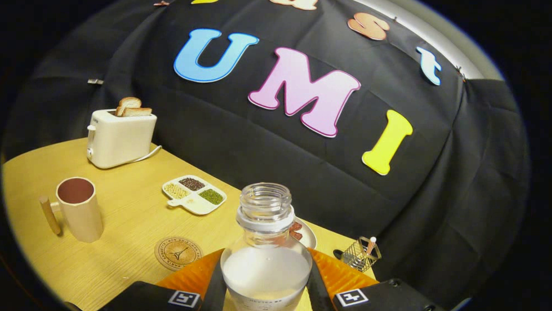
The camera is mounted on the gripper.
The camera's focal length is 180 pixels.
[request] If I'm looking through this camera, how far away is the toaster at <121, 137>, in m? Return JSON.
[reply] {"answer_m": 0.358}
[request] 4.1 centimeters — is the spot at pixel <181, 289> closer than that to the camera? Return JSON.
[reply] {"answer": false}
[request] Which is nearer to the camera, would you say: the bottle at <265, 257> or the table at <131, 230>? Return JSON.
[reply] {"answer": "bottle"}
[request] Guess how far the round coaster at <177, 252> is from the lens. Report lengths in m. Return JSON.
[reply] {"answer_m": 0.246}
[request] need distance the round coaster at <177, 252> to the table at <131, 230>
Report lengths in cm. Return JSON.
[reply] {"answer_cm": 10.6}
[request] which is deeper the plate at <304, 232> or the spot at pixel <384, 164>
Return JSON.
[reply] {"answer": "spot at pixel <384, 164>"}
